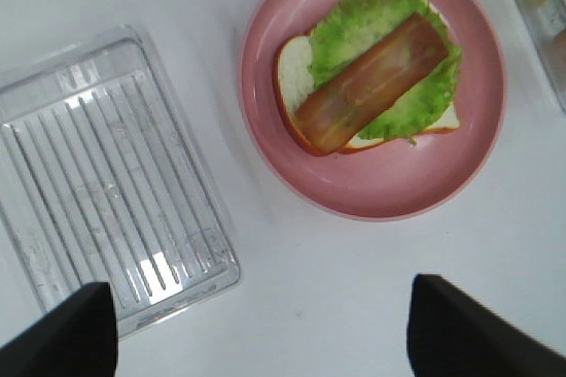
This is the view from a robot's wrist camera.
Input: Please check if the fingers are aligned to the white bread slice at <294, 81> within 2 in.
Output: yes
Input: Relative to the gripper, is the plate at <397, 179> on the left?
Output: no
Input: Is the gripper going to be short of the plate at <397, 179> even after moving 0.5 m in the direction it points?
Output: no
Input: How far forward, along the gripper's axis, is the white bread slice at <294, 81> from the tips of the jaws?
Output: 11.4 in
